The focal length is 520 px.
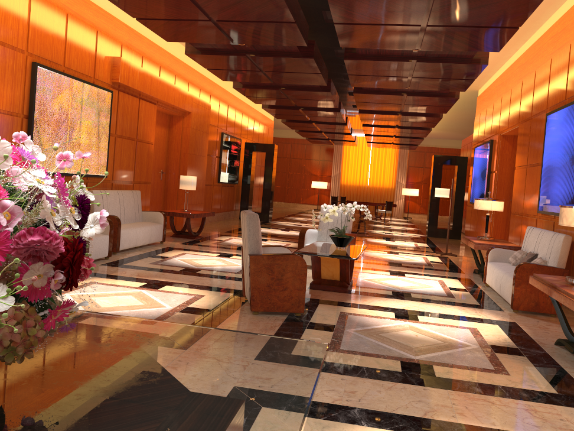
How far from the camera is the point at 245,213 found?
5136 mm

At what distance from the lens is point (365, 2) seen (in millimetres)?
5557

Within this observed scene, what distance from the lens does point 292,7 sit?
20.2 feet

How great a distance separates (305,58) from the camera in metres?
8.26

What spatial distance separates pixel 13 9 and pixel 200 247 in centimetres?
478

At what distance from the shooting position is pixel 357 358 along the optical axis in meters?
3.98

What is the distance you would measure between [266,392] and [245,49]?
7752mm

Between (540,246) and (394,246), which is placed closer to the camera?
(540,246)

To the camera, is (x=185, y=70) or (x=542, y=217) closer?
(x=542, y=217)

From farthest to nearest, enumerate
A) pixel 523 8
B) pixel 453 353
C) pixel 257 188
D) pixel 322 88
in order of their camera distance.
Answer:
1. pixel 257 188
2. pixel 322 88
3. pixel 523 8
4. pixel 453 353

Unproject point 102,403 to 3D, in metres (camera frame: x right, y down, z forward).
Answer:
(-0.41, 0.42, 1.19)

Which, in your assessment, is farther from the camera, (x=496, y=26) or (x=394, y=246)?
(x=394, y=246)

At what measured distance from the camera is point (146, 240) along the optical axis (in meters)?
8.77

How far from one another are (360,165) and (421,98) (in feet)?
54.4

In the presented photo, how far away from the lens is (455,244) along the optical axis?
14.1 m

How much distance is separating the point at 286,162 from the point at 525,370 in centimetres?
2468

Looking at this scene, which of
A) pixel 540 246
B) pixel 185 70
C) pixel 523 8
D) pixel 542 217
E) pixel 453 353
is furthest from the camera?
pixel 185 70

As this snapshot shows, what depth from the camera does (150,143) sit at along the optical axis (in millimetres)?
10417

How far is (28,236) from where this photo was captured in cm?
100

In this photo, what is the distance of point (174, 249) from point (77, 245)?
804 cm

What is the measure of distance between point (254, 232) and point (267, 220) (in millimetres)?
11781

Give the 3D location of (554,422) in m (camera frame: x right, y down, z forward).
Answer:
(1.56, 1.21, 3.11)

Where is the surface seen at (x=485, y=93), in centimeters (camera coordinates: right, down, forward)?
(493, -304, 1294)
